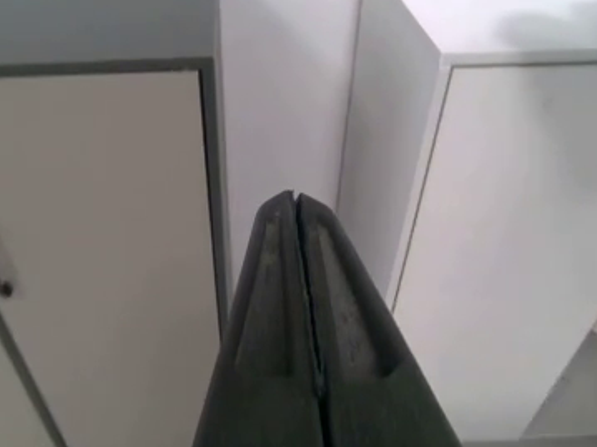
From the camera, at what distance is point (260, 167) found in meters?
0.82

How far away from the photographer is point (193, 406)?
2.362 ft

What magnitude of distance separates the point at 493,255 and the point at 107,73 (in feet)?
1.34

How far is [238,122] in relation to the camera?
0.76 m

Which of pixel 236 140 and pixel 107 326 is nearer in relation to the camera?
pixel 107 326

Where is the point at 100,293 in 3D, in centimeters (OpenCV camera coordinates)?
(-20.7, 7.2, 55.7)

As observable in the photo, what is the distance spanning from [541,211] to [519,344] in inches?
8.81

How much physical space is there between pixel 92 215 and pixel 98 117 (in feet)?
0.34

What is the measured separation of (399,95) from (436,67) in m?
0.10

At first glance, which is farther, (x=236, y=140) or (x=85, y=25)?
(x=236, y=140)

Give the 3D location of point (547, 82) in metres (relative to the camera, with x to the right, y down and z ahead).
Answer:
(0.192, -0.110, 0.451)

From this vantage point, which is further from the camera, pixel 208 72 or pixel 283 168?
pixel 283 168

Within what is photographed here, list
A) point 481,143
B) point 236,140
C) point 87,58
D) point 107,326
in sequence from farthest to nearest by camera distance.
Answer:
point 236,140
point 107,326
point 481,143
point 87,58

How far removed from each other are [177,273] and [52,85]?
21.8cm

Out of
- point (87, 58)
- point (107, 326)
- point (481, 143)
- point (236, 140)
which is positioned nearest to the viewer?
point (87, 58)

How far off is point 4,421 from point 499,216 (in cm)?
67.0

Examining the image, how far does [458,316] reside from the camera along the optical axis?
64.9 cm

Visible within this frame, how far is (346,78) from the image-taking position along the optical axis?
0.74 metres

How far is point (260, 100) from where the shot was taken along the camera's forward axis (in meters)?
0.75

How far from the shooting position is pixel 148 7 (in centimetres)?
48.4

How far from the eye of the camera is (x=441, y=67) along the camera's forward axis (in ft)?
1.43

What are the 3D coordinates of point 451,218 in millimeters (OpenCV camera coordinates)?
(143, -5, 541)

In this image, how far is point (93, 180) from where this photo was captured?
46.2 centimetres
